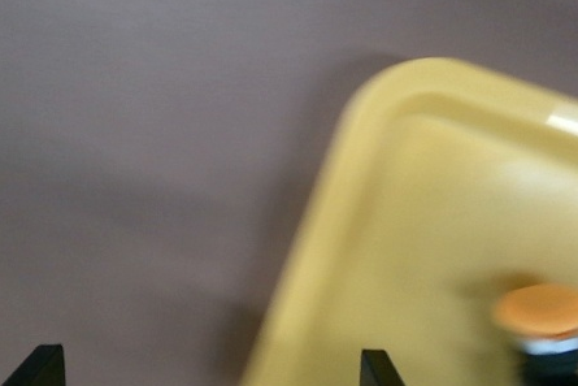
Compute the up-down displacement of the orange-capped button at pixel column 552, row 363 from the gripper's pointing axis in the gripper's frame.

1.1 inches down

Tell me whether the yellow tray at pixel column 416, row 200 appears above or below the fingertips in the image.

Above

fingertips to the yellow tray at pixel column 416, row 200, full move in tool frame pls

3.6 inches to the right / 1.5 inches up / 3.3 inches forward

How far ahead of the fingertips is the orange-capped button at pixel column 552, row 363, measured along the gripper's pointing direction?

2.0 inches

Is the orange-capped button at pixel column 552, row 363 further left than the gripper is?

No

